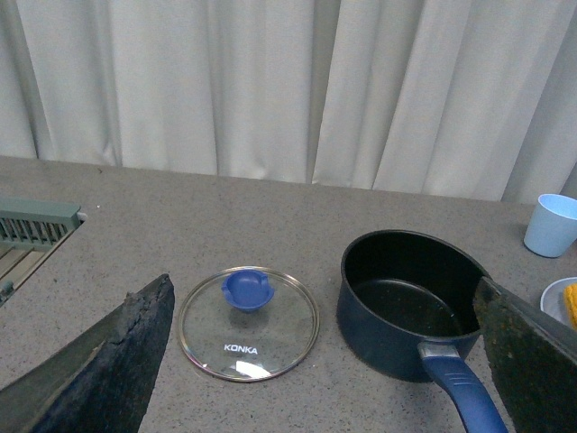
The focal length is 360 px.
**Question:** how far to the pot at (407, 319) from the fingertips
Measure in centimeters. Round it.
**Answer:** About 39 cm from the pot at (407, 319).

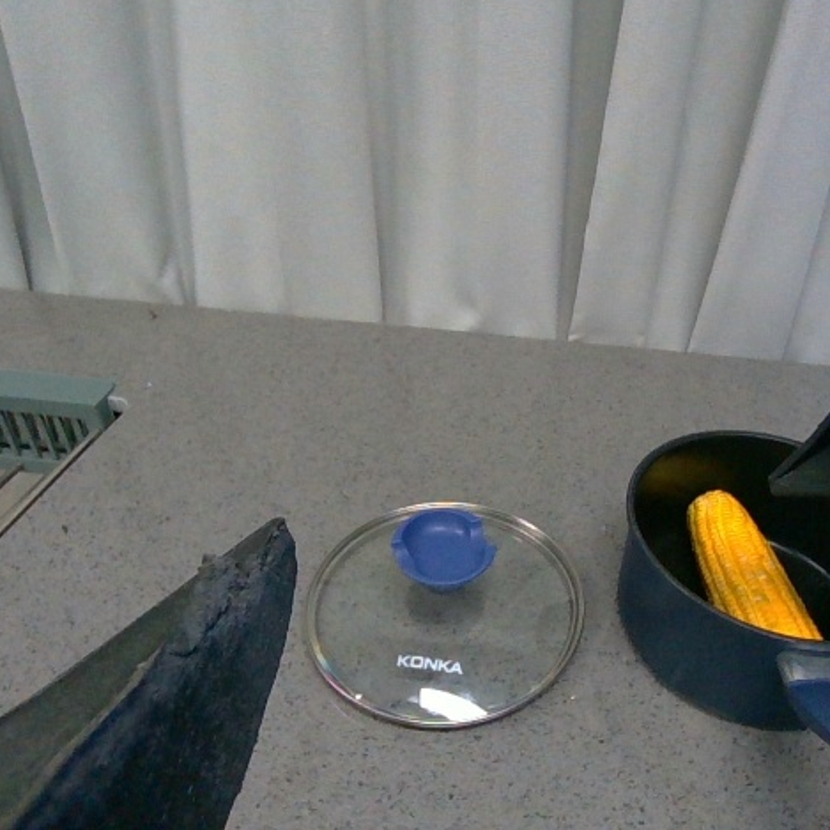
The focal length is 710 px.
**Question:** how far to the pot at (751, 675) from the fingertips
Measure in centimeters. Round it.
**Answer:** About 29 cm from the pot at (751, 675).

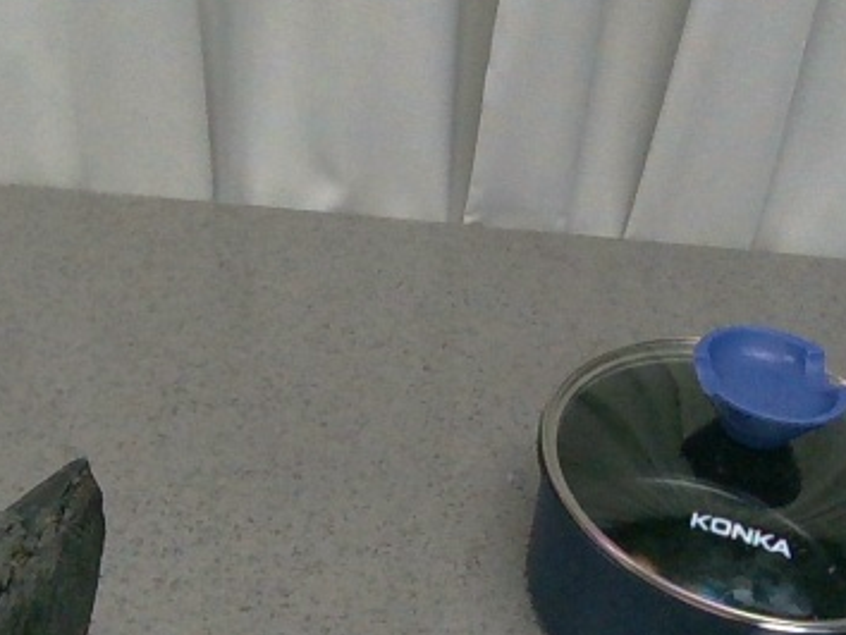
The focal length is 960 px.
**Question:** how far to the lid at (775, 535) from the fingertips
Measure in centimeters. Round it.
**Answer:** About 30 cm from the lid at (775, 535).

